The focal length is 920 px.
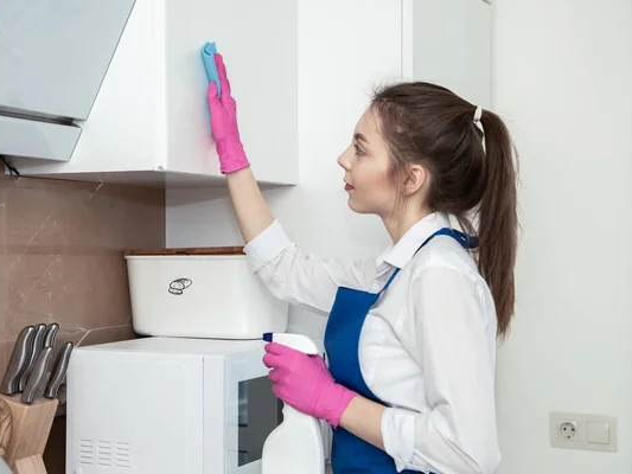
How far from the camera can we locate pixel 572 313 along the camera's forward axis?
2274 mm

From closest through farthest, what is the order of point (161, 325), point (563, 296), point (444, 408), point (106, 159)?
point (444, 408), point (106, 159), point (161, 325), point (563, 296)

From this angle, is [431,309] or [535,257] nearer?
[431,309]

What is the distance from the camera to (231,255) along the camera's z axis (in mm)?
1839

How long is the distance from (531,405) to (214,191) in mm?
965

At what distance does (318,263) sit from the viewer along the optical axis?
71.6 inches

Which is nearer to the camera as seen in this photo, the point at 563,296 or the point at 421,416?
the point at 421,416

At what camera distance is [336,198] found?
1.98 metres

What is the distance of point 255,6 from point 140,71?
0.39 m

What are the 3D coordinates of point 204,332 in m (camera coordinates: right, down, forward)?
(-0.23, 0.20, 1.87)

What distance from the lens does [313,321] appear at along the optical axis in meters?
2.03

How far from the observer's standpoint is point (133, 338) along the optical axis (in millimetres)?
2071

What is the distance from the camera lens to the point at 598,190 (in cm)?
225

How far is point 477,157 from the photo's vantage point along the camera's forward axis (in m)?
1.53

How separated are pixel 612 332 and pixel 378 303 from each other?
982mm

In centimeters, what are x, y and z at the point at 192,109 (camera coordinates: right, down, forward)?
(-22, -23, 165)

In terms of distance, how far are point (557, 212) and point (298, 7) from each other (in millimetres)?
825

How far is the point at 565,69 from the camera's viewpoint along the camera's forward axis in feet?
7.53

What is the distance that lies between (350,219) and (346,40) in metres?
0.38

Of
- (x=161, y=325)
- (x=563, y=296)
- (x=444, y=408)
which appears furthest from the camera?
(x=563, y=296)

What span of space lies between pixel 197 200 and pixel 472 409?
1025mm

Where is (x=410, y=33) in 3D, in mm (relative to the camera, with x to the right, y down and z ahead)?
(195, -419, 1887)

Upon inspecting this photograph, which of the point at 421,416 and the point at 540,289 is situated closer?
the point at 421,416
